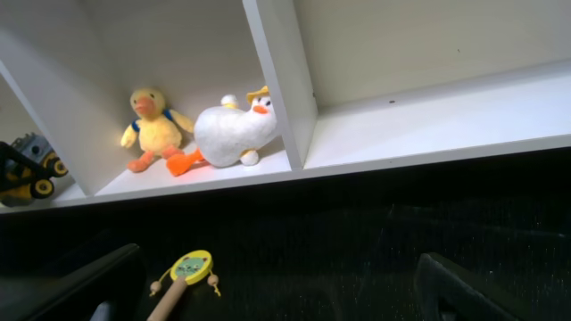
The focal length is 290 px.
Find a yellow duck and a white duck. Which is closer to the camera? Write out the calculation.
Yellow duck: pixel (153, 125), depth: about 39.4 cm
White duck: pixel (234, 132), depth: about 30.8 cm
Compare the depths: 30.8 < 39.4
Answer: white duck
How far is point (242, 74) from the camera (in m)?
0.385
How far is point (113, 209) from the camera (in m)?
0.505
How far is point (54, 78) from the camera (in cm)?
33.8
